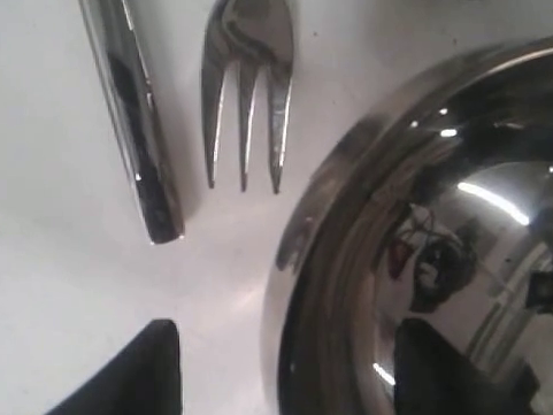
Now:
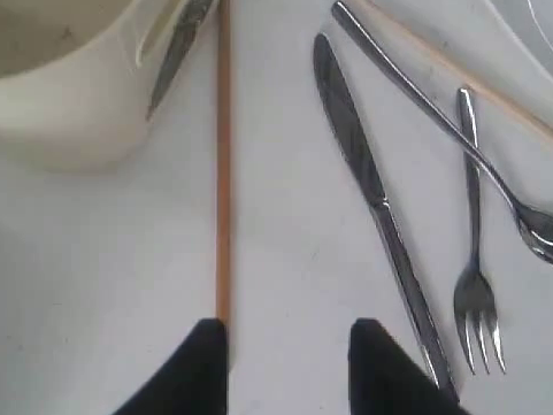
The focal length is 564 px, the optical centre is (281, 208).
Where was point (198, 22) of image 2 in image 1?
out of view
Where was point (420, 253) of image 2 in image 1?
out of view
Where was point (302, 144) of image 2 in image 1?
out of view
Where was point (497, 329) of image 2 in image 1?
[287, 102]
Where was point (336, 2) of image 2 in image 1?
out of view
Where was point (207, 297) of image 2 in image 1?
out of view
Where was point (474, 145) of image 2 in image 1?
out of view
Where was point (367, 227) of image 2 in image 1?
out of view
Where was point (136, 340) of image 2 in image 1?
out of view
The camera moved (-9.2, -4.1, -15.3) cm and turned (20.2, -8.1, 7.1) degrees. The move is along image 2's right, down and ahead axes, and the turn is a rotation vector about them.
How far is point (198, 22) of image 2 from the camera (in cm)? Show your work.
Match in image 1: out of view, so can't triangulate
Depth ≈ 27.7 cm
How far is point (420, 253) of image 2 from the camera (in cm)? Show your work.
Match in image 1: out of view, so can't triangulate
Depth ≈ 30.4 cm
